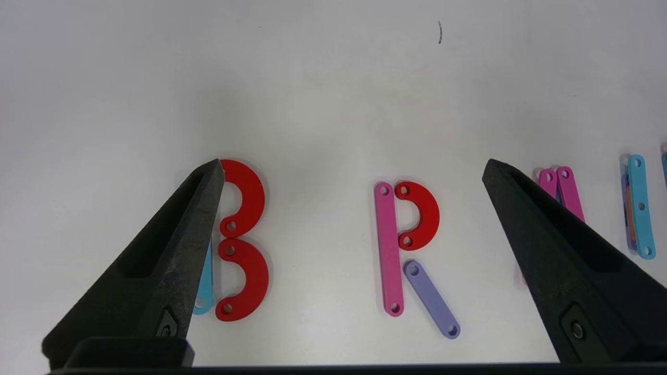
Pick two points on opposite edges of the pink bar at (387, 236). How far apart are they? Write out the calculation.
Real size ≈ 13.1 cm
Endpoints: (383, 182), (394, 316)
Size in pixels = √((394 - 383)² + (316 - 182)²) = 134 px
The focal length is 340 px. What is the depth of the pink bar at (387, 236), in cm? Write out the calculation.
Depth = focal length × real size / size in pixels = 340 × 13.1 / 134 = 33.2 cm
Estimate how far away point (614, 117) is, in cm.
40.4
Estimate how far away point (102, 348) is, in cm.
6.0
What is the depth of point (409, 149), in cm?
35.2
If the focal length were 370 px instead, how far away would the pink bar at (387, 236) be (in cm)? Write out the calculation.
Depth = focal length × real size / size in pixels = 370 × 13.1 / 134 = 36.2 cm
